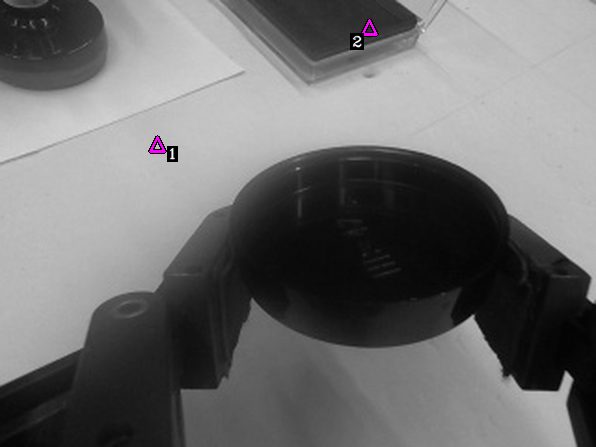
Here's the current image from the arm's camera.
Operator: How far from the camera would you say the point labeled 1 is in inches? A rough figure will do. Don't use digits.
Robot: seven inches
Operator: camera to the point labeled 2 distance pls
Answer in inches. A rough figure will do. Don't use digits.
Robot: nine inches
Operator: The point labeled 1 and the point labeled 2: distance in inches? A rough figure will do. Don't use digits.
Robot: five inches
